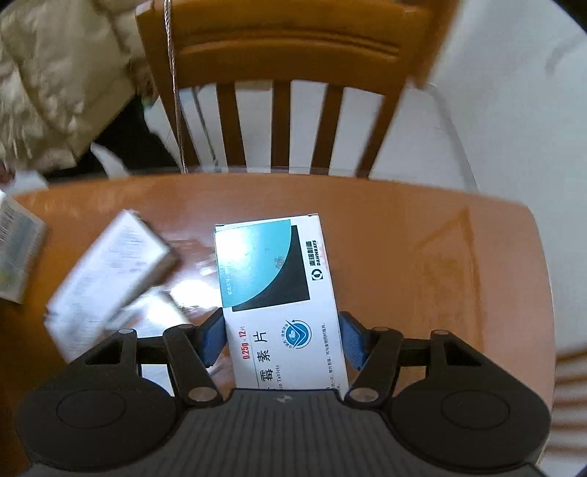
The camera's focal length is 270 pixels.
dist the orange table at (421, 239) to the teal-and-black panel at (271, 264)?
[a] 64.5 centimetres [b] 20.3 centimetres [c] 11.4 centimetres [d] 36.2 centimetres
Answer:
b
From where this photo was taken, how far away is the teal-and-black panel at (271, 264)?
[a] 24.0 centimetres [b] 42.9 centimetres [c] 13.4 centimetres
Answer:
c
What distance is the blurred white box at (109, 271) from the camera at?
[a] 10.8 centimetres [b] 22.2 centimetres
Answer:
b
I'm trying to figure out if the surface at (414, 84) or the orange table at (421, 239) is closer to the camera. Which?
[a] the orange table at (421, 239) [b] the surface at (414, 84)
Answer:
a
